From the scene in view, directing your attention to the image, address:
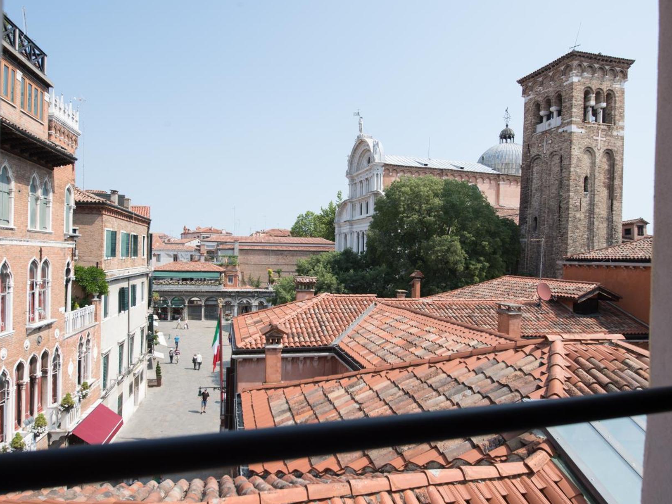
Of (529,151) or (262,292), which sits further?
(262,292)

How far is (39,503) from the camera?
13.6 ft

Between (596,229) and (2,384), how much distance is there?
102 ft

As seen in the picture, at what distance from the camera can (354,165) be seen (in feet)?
147

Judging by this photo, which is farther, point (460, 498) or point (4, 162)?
point (4, 162)

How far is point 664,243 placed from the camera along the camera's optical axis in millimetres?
1407

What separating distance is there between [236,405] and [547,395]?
169 inches

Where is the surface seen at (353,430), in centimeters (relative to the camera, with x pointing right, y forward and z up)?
(2, 64, -21)

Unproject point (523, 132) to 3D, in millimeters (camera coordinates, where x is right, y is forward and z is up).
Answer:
(11989, 35947, 7652)

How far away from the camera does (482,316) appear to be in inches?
572

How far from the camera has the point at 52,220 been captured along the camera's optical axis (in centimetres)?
1246

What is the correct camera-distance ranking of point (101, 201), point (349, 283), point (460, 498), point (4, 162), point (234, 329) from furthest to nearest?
point (349, 283) → point (101, 201) → point (234, 329) → point (4, 162) → point (460, 498)

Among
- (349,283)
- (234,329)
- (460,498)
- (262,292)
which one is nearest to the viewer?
(460,498)

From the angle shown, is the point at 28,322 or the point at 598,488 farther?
the point at 28,322

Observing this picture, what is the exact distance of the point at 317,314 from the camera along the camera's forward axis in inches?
493

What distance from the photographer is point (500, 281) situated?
70.2 ft

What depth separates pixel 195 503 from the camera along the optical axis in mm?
3944

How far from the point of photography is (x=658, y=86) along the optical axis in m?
1.46

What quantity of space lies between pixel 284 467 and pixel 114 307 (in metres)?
15.1

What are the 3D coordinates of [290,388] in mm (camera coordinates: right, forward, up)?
(-643, 7651, -1902)

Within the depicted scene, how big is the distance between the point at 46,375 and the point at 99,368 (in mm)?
4414

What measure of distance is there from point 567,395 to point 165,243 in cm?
6455

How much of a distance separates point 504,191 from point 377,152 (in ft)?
39.2
